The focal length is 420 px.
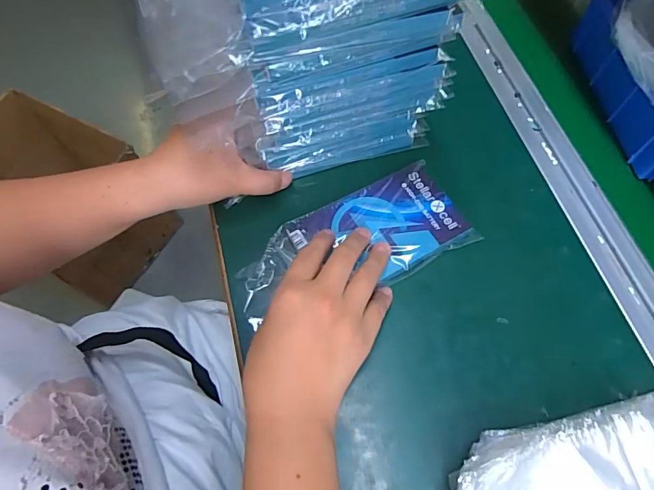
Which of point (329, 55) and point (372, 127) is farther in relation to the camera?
point (372, 127)

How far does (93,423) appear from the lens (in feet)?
0.775

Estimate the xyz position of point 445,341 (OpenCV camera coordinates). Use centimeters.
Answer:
(9.2, 7.5, 32.7)

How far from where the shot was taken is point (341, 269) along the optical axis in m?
0.287

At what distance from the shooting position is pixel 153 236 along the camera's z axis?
113.9 cm

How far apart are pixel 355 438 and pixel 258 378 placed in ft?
0.302

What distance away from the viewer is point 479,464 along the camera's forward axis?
25.7cm

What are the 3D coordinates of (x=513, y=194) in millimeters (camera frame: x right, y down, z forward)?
(169, -46, 382)

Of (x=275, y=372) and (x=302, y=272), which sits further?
(x=302, y=272)

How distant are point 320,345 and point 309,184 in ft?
0.604

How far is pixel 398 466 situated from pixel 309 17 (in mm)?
287

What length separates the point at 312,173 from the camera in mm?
389

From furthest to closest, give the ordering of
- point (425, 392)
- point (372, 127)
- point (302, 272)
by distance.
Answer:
point (372, 127)
point (425, 392)
point (302, 272)

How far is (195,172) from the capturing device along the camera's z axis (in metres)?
0.332

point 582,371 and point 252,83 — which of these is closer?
point 252,83

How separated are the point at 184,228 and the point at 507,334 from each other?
1.024 metres

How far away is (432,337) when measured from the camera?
0.329 meters

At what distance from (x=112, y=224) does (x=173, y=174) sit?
0.064 meters

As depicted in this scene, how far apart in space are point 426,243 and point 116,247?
3.038 feet

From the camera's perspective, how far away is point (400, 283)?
0.339 m

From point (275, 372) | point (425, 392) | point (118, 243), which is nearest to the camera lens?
point (275, 372)

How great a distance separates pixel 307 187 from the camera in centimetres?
40.1

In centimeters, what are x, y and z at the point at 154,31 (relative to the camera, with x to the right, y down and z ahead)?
(-11.8, -14.6, 28.9)
